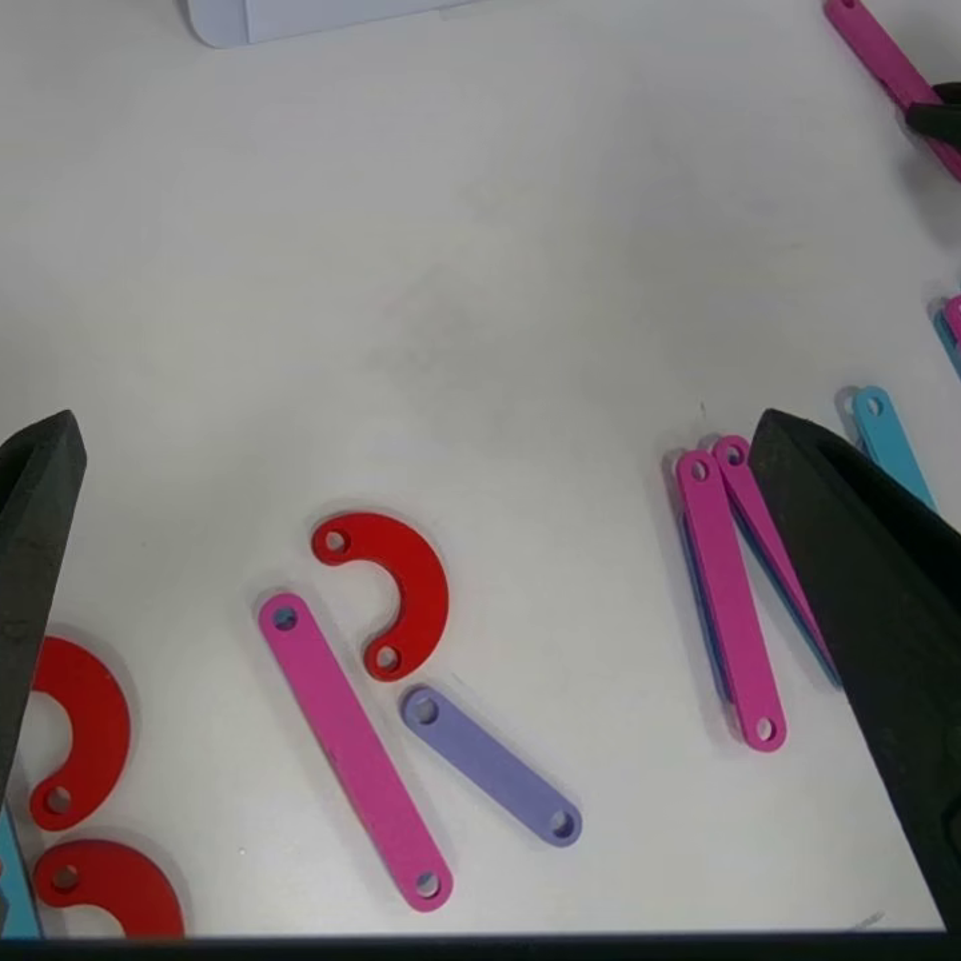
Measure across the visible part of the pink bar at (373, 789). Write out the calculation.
Real size ≈ 13.1 cm
Opposite edges: (272, 599), (437, 907)
Apparent size = sqrt((437 - 272)^2 + (907 - 599)^2) = 349 px
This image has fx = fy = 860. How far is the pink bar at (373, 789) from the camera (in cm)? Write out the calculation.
Depth = focal length * real size / apparent size = 860 * 13.1 / 349 = 32.3 cm
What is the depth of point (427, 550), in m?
0.353
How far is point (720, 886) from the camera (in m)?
0.352
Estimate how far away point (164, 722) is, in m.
0.324
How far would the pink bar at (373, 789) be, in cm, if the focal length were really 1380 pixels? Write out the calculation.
Depth = focal length * real size / apparent size = 1380 * 13.1 / 349 = 51.8 cm
